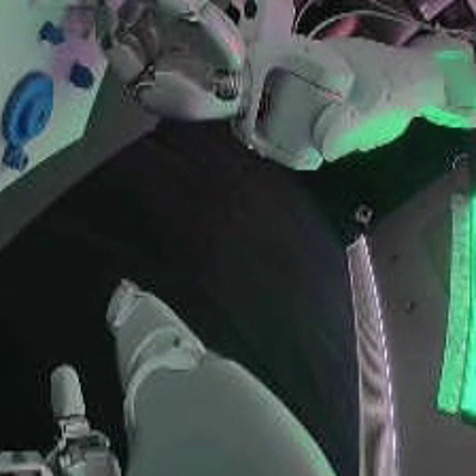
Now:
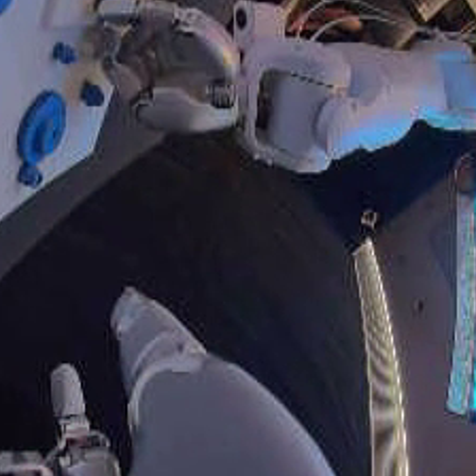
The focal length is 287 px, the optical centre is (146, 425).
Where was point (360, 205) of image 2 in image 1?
[354, 201]
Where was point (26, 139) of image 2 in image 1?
[12, 120]
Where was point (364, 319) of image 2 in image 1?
[356, 318]
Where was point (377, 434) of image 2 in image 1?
[368, 432]
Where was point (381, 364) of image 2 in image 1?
[372, 363]
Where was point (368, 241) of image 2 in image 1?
[362, 238]
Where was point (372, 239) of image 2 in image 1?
[366, 236]
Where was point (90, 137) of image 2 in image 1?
[79, 120]
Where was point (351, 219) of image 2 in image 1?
[346, 216]
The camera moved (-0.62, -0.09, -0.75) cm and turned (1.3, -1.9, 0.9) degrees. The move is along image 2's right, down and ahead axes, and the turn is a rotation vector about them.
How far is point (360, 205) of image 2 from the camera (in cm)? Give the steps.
Match in image 1: (354, 201)
Lens distortion: too large to triangulate
Depth ≈ 186.6 cm
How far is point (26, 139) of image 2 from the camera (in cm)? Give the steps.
Match in image 1: (12, 120)
Lens distortion: too large to triangulate
Depth ≈ 19.3 cm
